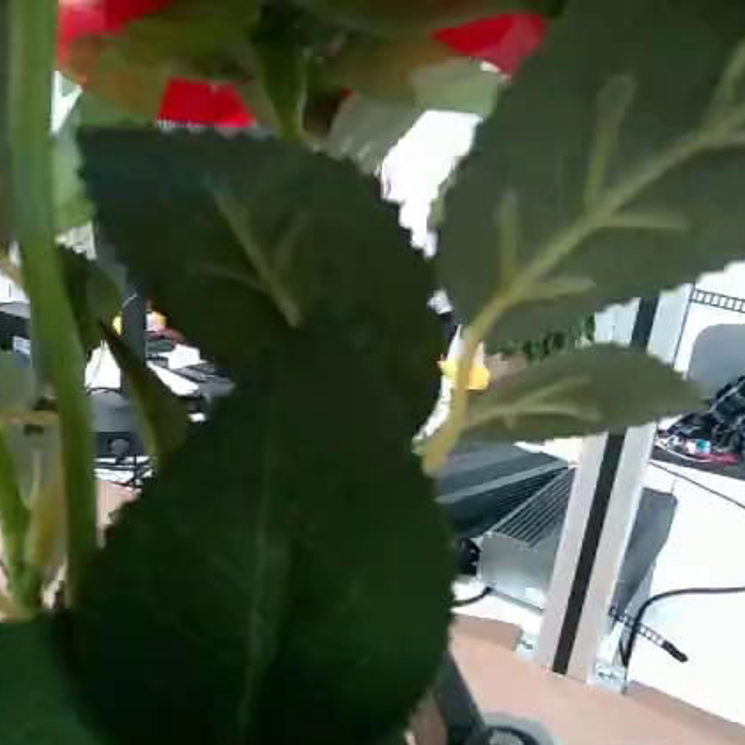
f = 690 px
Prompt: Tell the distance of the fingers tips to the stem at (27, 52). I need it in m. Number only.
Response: 0.125

